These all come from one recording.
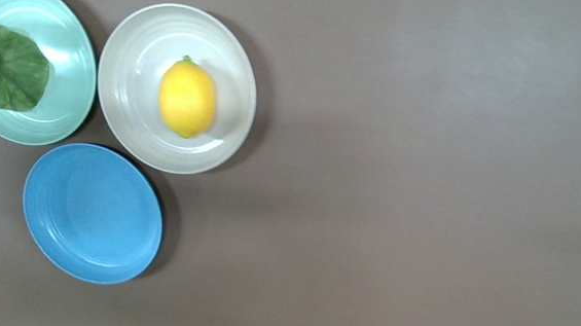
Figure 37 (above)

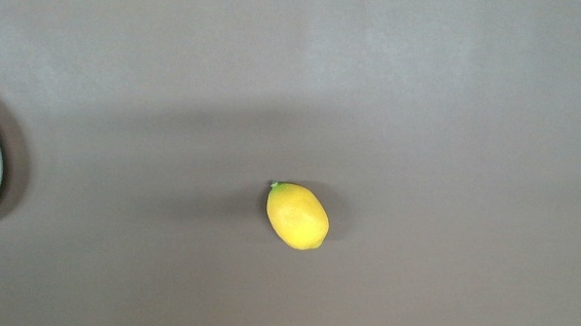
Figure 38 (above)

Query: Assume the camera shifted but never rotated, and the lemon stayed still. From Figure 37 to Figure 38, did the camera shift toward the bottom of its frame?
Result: no
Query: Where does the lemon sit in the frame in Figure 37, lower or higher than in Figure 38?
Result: higher
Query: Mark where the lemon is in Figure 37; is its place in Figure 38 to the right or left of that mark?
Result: right
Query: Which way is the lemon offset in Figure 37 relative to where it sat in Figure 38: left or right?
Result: left
